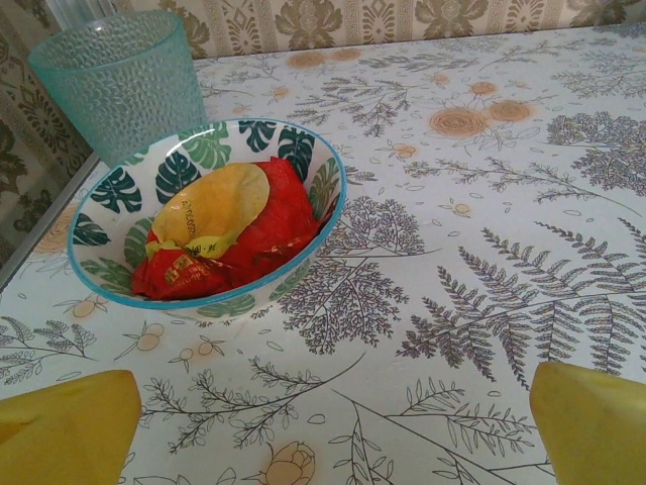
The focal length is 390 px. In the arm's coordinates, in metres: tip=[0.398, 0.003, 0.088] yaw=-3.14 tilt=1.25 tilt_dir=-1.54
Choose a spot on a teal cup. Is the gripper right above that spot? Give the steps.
Teal cup: pixel (119, 75)
Spot straight below the gripper: (352, 474)
Gap right in the image: about -0.099 m
Gap up in the image: about 0.147 m
Image right, in the arm's axes = (cos(yaw), sin(yaw)) = (cos(-3.14), sin(-3.14)) = (-1.000, -0.002)
Image up, in the arm's axes = (-sin(yaw), cos(yaw)) = (0.002, -1.000)
Move = gap right * image right + gap up * image up = -0.099 * (-1.000, -0.002) + 0.147 * (0.002, -1.000) = (0.099, -0.147) m
Goal = tip + move = (0.398, 0.003) + (0.099, -0.147) = (0.497, -0.144) m
Distance to move = sqrt(0.099^2 + (-0.147)^2) = 0.177 m
Lined up (within 0.02 m)? 0.177 >= 0.02, so no
